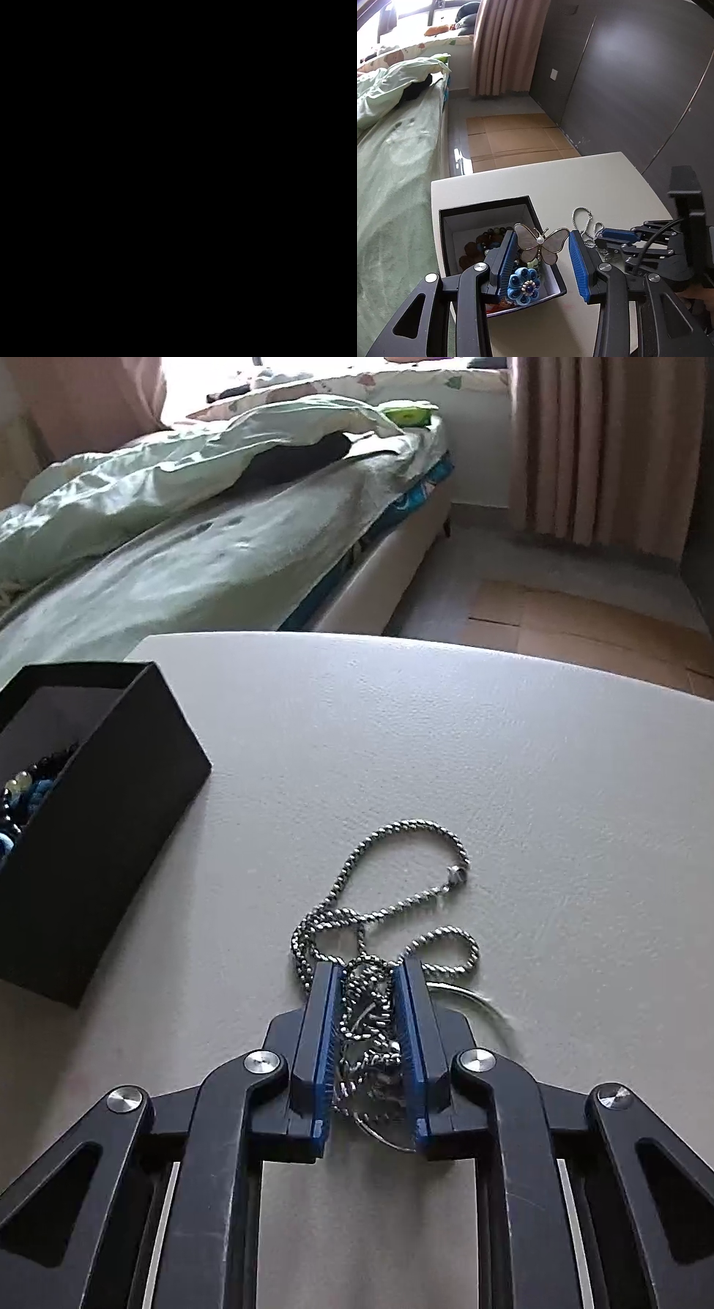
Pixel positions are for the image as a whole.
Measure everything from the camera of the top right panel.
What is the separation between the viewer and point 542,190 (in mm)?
273

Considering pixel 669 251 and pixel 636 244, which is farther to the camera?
pixel 636 244

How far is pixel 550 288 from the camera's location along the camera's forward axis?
0.152 meters

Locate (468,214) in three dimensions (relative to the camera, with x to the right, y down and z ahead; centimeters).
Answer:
(-7.4, 3.9, 17.4)

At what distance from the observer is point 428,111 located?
1.342 ft

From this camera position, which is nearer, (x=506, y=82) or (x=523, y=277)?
(x=523, y=277)

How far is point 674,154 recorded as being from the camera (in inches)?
19.95

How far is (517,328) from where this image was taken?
131 mm

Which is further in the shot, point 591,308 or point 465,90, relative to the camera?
point 465,90

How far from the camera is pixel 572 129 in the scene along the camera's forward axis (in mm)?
1118

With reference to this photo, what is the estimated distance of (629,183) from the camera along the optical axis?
32.6cm

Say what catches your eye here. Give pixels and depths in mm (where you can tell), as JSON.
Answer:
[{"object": "open black box", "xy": [484, 204], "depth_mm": 174}, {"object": "white table", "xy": [567, 176], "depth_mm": 307}, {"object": "dark wall", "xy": [650, 82], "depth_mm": 519}, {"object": "silver chain", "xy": [580, 216]}, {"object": "blue fabric flower", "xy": [524, 285], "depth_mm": 132}, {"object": "gold-rimmed butterfly brooch", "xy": [554, 243], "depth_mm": 121}]

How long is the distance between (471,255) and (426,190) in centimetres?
14.9

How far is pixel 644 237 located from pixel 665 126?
590mm

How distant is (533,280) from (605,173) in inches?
10.51

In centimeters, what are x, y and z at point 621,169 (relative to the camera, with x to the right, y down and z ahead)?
(19.6, -2.3, 35.1)

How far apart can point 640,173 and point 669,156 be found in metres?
0.176

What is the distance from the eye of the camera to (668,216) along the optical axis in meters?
0.279
